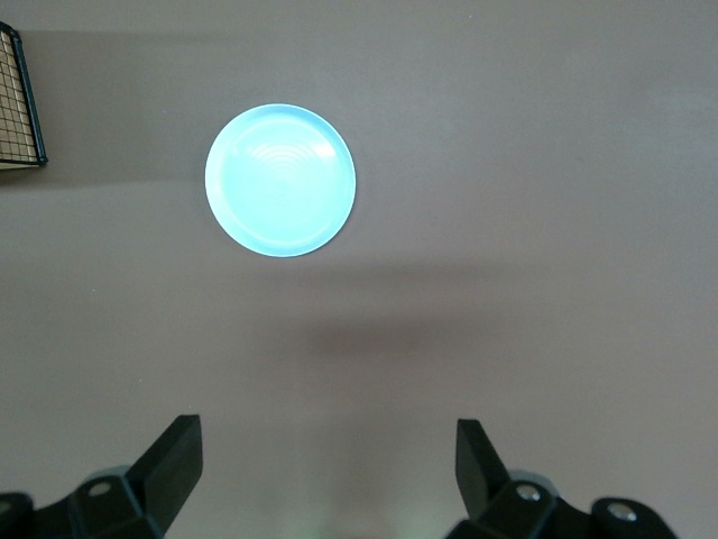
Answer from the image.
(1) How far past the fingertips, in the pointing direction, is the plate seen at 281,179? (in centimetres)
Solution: 40.2
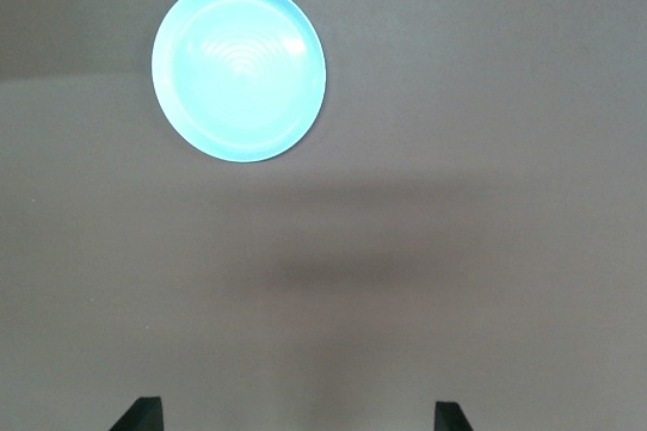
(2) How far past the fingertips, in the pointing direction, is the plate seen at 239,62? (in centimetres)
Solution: 36.7
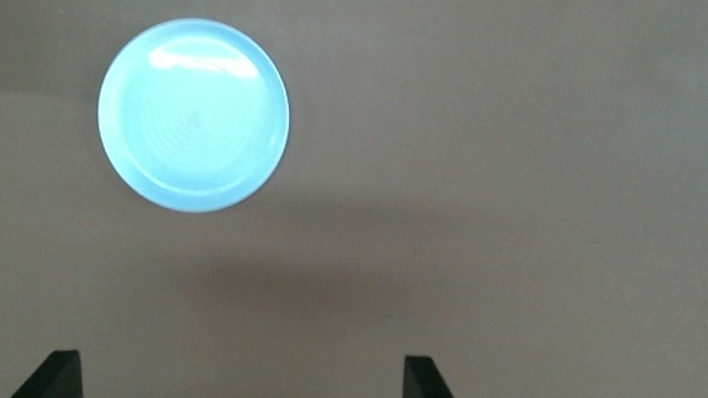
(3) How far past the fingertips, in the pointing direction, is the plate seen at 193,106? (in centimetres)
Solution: 39.3
